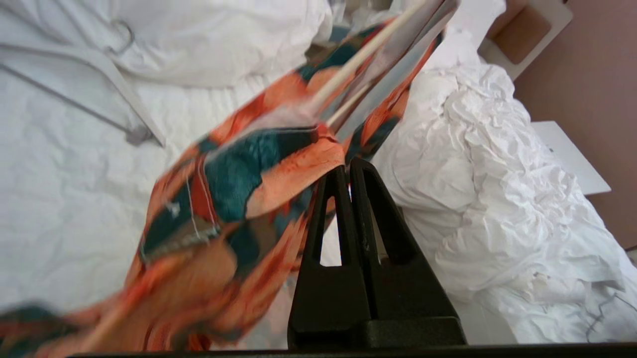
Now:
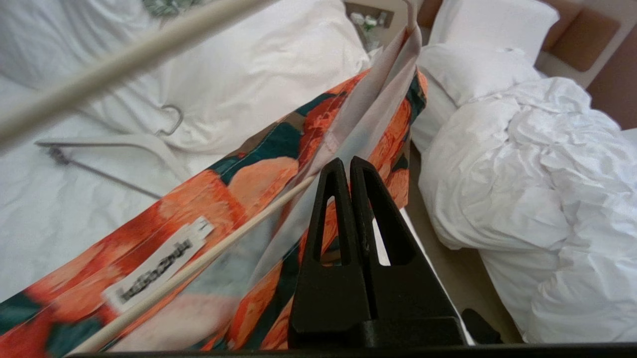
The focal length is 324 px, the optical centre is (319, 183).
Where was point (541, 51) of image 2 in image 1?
[485, 38]
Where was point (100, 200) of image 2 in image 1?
[36, 112]
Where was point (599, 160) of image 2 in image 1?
[509, 143]
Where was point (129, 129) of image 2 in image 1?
[70, 39]
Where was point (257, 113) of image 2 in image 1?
[214, 48]
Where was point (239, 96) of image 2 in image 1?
[198, 27]
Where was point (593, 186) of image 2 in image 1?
[499, 163]
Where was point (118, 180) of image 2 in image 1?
[58, 94]
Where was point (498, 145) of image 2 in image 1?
[433, 117]
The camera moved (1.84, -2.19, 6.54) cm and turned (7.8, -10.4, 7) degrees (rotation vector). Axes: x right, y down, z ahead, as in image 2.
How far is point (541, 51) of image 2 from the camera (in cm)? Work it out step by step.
Same point in image 1: (485, 38)
Lens distortion: small
With the camera's turn undone = (485, 38) rotated by (-7.8, 10.4, -7) degrees = (537, 52)
Shift in x = 537 - 541 = -4 px, too small to triangulate
Depth by eye ≈ 203.5 cm
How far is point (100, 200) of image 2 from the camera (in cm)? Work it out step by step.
Same point in image 1: (36, 112)
Lens distortion: small
With the camera's turn undone = (36, 112) rotated by (-7.8, 10.4, -7) degrees = (126, 190)
Shift in x = 126 - 100 = 26 px
Pixels from centre = 126 - 319 = -193 px
Depth = (focal length * move right - pixels from centre * move ahead) / shift = (324 * 1.84 - (-193) * 6.54) / 26 = (596.16 - (-1262.22)) / 26 = 1858.38 / 26 = 71.5 cm
